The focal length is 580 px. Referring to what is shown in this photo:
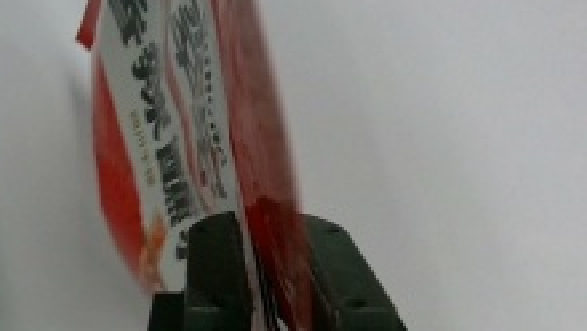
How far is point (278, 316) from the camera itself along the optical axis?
0.085 m

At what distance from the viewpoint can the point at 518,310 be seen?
1.058ft

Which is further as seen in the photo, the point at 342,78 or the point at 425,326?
the point at 342,78

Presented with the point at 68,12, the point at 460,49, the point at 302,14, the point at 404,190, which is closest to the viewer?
the point at 68,12

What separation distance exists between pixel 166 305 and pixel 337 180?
23.7cm

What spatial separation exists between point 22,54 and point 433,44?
0.783 ft

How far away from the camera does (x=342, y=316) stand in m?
0.074

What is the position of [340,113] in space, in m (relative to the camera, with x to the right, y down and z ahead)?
(0.024, -0.028, 0.333)

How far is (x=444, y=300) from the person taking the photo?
12.20 inches

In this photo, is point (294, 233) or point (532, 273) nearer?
point (294, 233)

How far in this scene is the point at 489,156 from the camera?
0.357 meters

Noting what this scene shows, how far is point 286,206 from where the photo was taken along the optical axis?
8.8 cm

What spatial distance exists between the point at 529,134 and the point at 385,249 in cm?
12.8

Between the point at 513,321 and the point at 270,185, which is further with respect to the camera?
the point at 513,321

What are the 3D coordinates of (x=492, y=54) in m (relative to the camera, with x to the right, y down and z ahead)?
(0.121, -0.067, 0.388)

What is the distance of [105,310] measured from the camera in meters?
0.247

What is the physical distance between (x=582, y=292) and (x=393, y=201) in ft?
0.395

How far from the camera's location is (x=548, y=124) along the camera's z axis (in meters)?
0.381

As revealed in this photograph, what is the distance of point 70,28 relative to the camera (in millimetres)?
297

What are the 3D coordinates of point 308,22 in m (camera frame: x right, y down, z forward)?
(0.007, -0.082, 0.350)

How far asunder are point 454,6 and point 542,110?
8.5 cm

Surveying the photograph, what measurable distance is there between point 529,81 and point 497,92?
1.05 inches

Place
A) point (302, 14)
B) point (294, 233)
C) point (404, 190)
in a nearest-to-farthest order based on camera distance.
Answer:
point (294, 233) < point (404, 190) < point (302, 14)
